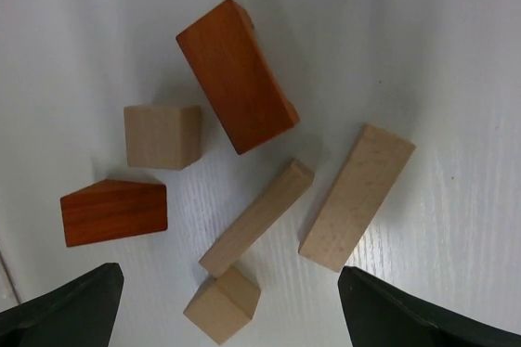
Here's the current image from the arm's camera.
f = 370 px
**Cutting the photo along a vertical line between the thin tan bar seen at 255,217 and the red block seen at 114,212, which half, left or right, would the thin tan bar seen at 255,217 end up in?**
Right.

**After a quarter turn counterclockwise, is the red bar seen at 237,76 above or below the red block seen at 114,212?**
Above.

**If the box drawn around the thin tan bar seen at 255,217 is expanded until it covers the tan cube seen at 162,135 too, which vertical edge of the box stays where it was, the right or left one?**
Right.

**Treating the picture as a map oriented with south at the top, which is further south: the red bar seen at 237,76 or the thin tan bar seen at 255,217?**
The red bar.

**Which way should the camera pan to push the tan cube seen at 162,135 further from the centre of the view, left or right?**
Right.

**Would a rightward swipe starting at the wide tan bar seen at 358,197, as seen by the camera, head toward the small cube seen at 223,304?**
No.

